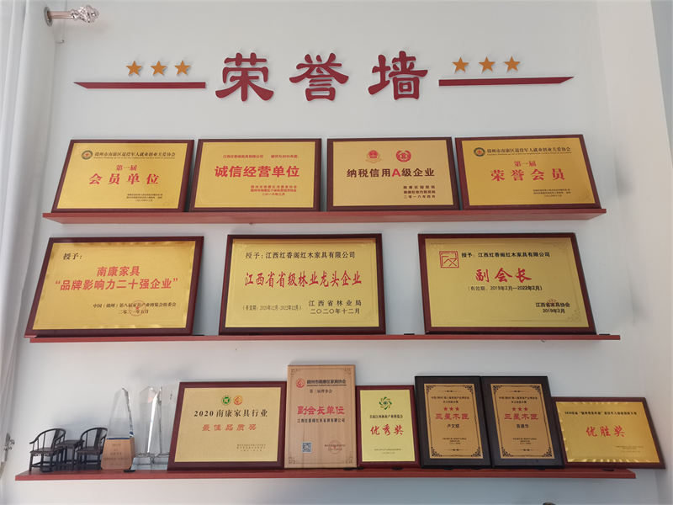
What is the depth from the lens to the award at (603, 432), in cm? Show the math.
Edge pixels: (561, 432), (656, 433)
Actual size across the view ≈ 32.6 cm
Size in pixels = √((656 − 561)² + (433 − 432)²) = 95 px
Focal length ≈ 510 px
Distance from the camera = focal length × actual size ÷ size in pixels = 510 × 32.6 ÷ 95 = 175.0 cm
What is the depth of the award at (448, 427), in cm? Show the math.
Edge pixels: (452, 375), (452, 468)
Actual size across the view ≈ 31.9 cm
Size in pixels = 468 − 375 = 93 px
Distance from the camera = focal length × actual size ÷ size in pixels = 510 × 31.9 ÷ 93 = 174.9 cm
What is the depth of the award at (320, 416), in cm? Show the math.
Edge pixels: (320, 364), (320, 468)
Actual size across the view ≈ 37.4 cm
Size in pixels = 468 − 364 = 104 px
Distance from the camera = focal length × actual size ÷ size in pixels = 510 × 37.4 ÷ 104 = 183.4 cm
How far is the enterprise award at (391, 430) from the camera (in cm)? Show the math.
Edge pixels: (387, 385), (387, 466)
Actual size across the view ≈ 29.1 cm
Size in pixels = 466 − 385 = 81 px
Distance from the camera = focal length × actual size ÷ size in pixels = 510 × 29.1 ÷ 81 = 183.2 cm
